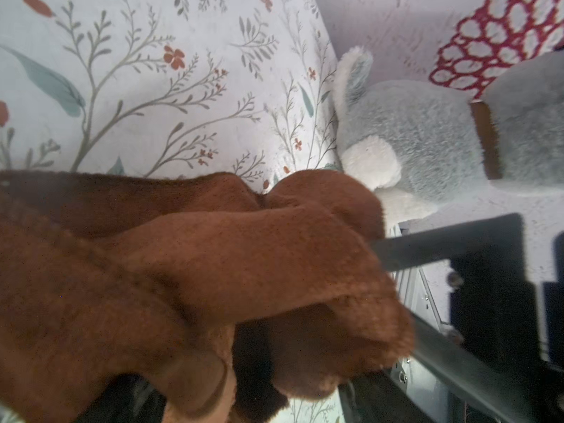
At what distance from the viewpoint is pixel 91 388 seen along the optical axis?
67 millimetres

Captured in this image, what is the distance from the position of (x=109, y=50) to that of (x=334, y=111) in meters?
0.233

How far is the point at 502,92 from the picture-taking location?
0.212 meters

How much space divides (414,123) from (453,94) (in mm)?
43

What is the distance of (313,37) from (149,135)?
0.227m

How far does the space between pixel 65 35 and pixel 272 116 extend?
0.142m

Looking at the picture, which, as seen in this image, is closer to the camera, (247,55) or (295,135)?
(247,55)

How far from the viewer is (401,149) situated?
9.12 inches

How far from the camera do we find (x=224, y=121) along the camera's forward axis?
6.76 inches

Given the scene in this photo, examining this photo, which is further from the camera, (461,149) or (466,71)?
(466,71)

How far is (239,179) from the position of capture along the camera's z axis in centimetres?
16.3

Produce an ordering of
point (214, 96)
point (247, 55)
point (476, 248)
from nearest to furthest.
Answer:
point (476, 248)
point (214, 96)
point (247, 55)

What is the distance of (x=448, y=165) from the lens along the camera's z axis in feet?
0.735

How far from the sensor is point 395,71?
314 millimetres

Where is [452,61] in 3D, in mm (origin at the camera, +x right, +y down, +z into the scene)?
(191, -159, 286)

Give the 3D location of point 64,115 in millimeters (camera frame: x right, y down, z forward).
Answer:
(-104, -43, 103)

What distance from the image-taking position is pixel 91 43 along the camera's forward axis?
0.113 meters

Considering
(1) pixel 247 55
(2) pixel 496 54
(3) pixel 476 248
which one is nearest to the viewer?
(3) pixel 476 248

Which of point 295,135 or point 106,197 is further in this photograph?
point 295,135

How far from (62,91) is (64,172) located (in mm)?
37

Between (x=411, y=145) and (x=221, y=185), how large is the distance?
0.179 metres

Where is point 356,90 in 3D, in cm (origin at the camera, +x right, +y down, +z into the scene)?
(7.5, -11.8, 25.4)

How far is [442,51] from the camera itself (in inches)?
11.16
